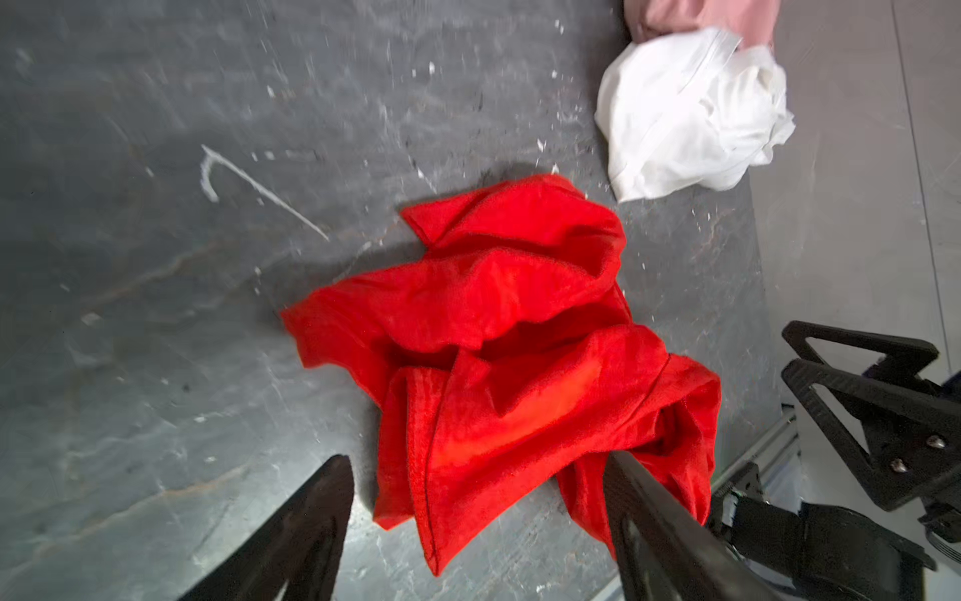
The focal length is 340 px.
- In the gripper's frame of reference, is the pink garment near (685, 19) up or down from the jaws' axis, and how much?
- up by 6.3 in
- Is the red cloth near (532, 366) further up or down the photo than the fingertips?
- up
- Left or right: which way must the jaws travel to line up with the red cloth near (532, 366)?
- right
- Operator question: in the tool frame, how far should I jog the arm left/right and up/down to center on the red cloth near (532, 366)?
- right by 1.4 in, down by 1.9 in
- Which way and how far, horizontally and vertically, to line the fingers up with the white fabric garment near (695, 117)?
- right by 8.7 in, up by 3.1 in
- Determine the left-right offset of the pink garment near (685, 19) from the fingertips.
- right by 8.3 in
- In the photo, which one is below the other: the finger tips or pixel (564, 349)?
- the finger tips
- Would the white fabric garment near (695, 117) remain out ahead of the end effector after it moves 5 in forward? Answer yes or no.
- yes
